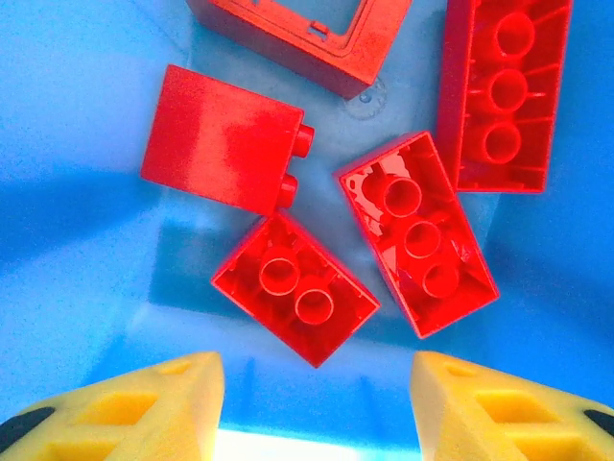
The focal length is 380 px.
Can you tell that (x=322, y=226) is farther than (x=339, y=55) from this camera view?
Yes

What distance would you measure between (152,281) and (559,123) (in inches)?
6.06

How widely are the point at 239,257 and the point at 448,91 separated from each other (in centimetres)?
9.0

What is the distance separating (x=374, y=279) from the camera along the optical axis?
5.94 inches

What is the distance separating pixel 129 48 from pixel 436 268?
11.3cm

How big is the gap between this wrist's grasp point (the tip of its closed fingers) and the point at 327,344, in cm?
3.9

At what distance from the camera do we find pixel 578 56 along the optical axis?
121 millimetres

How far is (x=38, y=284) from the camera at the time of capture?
0.070 meters

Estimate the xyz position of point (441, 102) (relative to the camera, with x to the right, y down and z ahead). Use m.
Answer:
(0.046, -0.045, 0.131)

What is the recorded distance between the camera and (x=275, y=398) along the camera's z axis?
0.128 metres

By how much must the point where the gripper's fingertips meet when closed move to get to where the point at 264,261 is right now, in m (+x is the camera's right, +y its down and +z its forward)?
(-0.016, -0.025, 0.027)

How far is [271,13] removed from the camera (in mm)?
100

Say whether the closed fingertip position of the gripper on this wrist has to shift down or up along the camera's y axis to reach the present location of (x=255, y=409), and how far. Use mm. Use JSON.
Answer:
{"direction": "down", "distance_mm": 23}

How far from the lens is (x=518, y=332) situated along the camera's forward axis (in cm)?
12.6

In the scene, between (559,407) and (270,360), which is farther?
(270,360)

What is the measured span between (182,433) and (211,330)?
78 millimetres

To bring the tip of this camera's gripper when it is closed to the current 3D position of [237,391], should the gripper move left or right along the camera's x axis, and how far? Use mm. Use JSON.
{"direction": "left", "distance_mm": 26}

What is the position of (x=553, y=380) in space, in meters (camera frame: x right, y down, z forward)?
(0.071, 0.044, 0.109)

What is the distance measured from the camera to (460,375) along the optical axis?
7.7 cm

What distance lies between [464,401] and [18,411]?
84 millimetres

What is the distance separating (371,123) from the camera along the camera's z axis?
137 mm

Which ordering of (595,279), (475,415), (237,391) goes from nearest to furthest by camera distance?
(475,415) → (595,279) → (237,391)

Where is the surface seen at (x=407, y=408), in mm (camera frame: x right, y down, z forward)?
(35, 64, 135)

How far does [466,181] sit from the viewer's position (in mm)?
127

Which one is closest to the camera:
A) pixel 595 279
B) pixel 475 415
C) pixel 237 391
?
pixel 475 415

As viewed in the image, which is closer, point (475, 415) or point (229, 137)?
point (475, 415)

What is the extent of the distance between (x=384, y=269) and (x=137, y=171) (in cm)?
8.2
